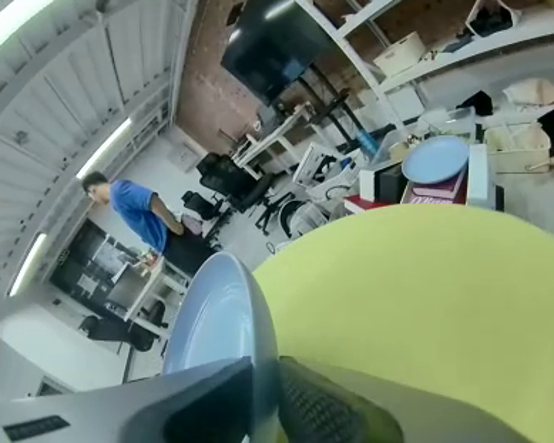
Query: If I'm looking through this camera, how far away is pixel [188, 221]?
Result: It's 11.0 ft away.
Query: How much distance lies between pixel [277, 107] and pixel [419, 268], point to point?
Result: About 8.9 ft apart.
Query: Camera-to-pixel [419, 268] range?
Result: Somewhere near 0.6 ft.
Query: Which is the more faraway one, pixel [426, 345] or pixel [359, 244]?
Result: Pixel [359, 244], it's more distant.
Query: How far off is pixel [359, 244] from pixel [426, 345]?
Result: I get 0.5 ft.
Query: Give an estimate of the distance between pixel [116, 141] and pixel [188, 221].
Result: Somewhere around 7.6 ft.
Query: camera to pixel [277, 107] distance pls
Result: About 8.2 ft.
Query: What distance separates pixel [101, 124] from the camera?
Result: Depth: 9.3 ft.
